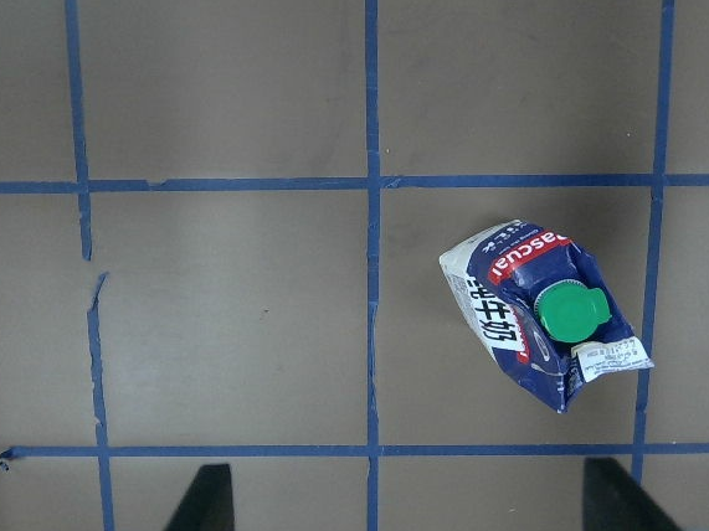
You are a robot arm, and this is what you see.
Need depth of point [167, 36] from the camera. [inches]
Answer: 18.2
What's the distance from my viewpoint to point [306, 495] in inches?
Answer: 20.6
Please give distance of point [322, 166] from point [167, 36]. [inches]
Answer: 6.3
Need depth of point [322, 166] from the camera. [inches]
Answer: 18.8
